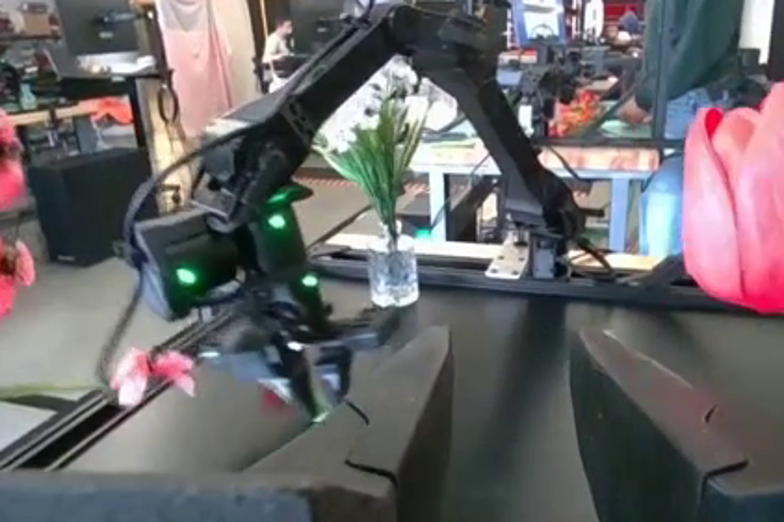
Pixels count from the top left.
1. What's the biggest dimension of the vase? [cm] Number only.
9.5
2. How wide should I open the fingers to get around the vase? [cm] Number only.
6.3
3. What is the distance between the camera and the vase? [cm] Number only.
78.1
